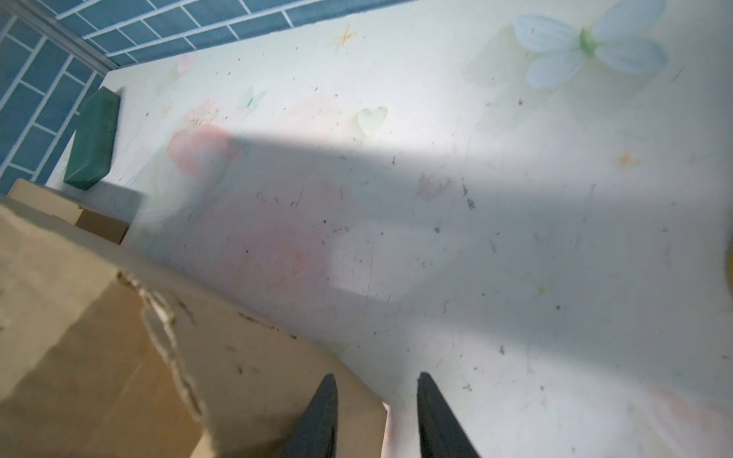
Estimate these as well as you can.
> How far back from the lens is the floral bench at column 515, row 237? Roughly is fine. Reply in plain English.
The floral bench at column 515, row 237 appears at a camera distance of 19 cm.
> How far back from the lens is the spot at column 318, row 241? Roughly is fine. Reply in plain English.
The spot at column 318, row 241 appears at a camera distance of 25 cm.
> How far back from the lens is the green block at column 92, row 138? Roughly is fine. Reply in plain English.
The green block at column 92, row 138 appears at a camera distance of 45 cm.
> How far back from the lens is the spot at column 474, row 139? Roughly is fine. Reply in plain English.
The spot at column 474, row 139 appears at a camera distance of 22 cm.
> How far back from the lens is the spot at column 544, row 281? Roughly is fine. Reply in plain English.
The spot at column 544, row 281 appears at a camera distance of 17 cm.
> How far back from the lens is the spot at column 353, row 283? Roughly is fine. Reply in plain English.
The spot at column 353, row 283 appears at a camera distance of 22 cm.
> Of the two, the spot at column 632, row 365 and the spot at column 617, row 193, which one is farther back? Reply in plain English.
Given the spot at column 632, row 365 and the spot at column 617, row 193, the farther one from the lens is the spot at column 617, row 193.
